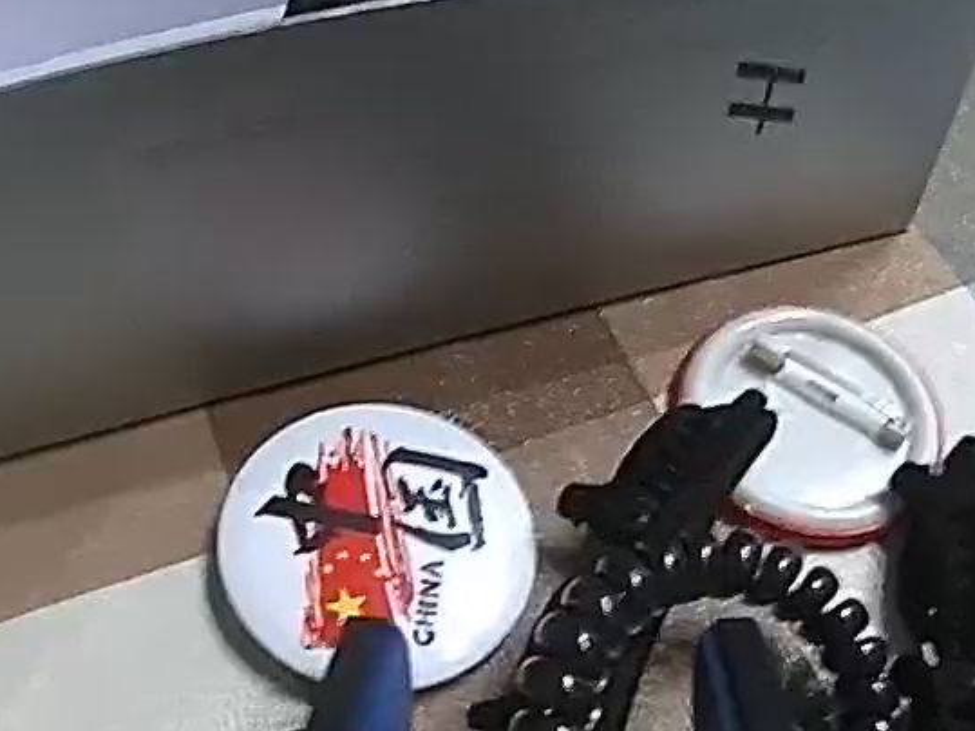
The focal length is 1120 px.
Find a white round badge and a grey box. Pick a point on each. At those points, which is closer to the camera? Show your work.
White round badge: at (369, 511), depth ≈ 14.6 cm
Grey box: at (28, 176), depth ≈ 11.6 cm
Compare the depths: 11.6 < 14.6
Closer: grey box
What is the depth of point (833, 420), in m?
0.17
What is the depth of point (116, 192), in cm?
12.4
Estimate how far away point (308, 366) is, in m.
0.16
